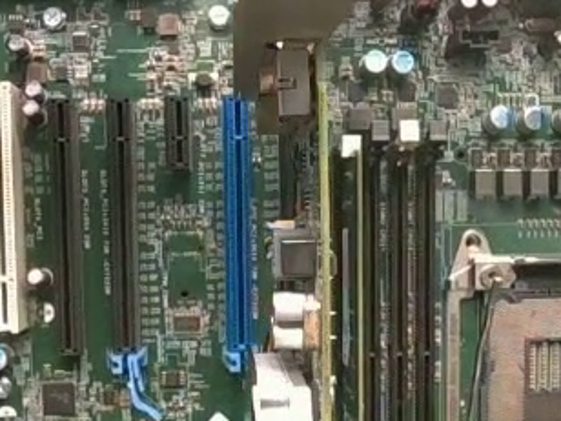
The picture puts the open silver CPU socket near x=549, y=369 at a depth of 27.2 centimeters.
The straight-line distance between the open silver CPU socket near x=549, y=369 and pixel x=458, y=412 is 3.9 centimeters.
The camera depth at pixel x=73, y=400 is 25.4 centimeters.
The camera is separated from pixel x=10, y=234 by 24.1 centimeters.
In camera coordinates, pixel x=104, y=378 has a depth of 25.6 centimeters.
